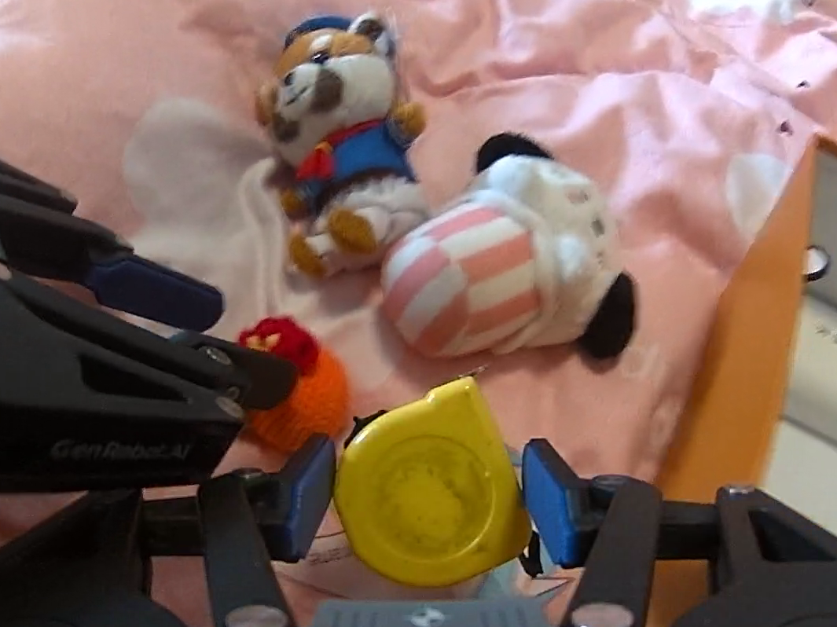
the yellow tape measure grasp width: 4 centimeters.
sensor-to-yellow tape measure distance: 14 centimeters.
